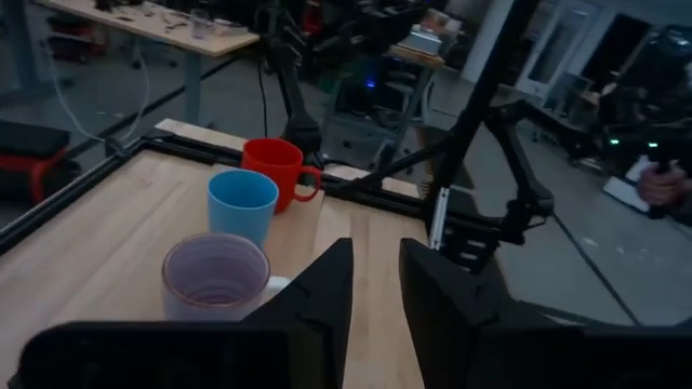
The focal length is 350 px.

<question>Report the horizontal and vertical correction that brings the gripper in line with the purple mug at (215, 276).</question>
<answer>0.134 m left, then 0.123 m down</answer>
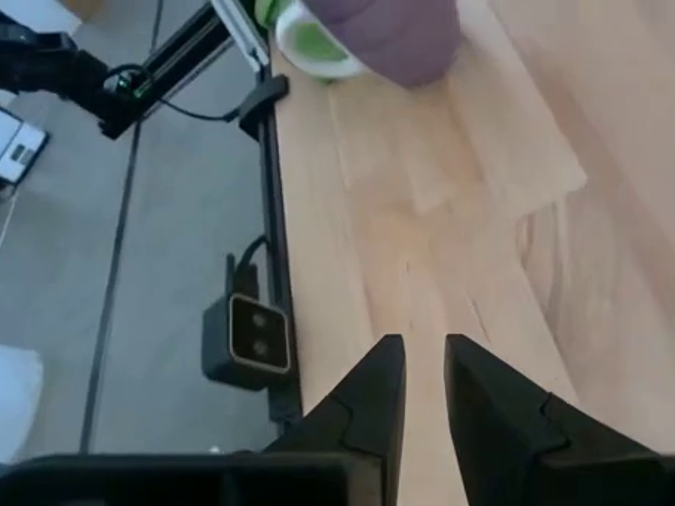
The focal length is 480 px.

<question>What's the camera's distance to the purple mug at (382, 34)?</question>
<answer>approx. 0.283 m</answer>
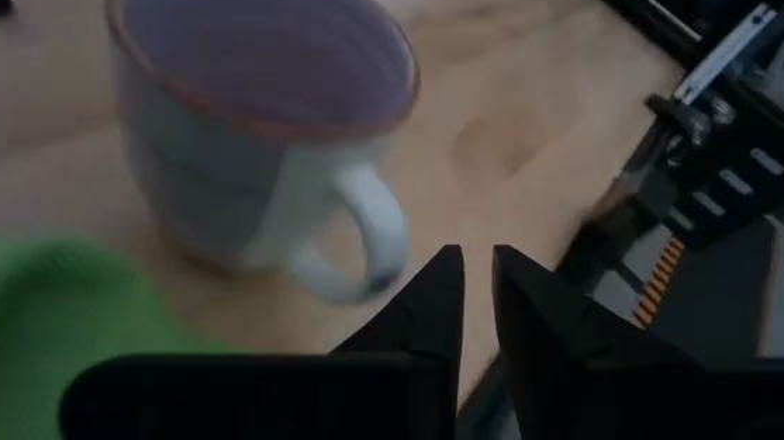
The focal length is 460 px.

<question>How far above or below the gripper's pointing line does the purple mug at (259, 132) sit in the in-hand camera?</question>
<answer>0.030 m up</answer>
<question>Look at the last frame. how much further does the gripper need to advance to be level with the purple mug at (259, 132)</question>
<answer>approx. 0.014 m</answer>
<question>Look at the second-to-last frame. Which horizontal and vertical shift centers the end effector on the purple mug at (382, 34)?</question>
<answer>0.012 m left, then 0.086 m up</answer>
